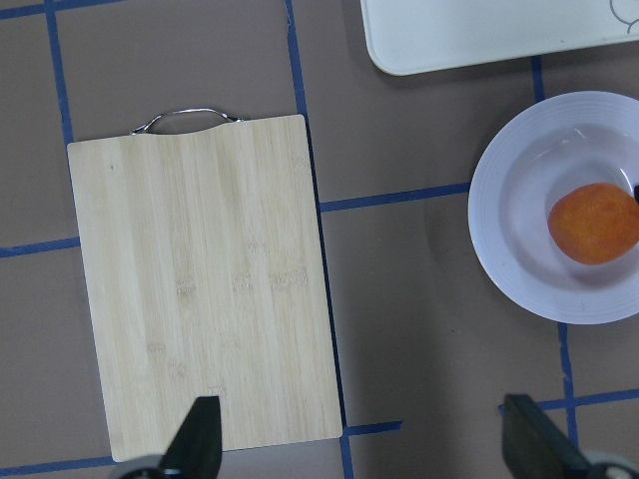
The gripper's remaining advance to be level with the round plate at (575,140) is 0.312 m.
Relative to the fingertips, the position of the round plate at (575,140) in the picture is higher.
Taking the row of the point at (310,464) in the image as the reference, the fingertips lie above it.
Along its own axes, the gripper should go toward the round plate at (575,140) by 0.234 m right and 0.123 m up.
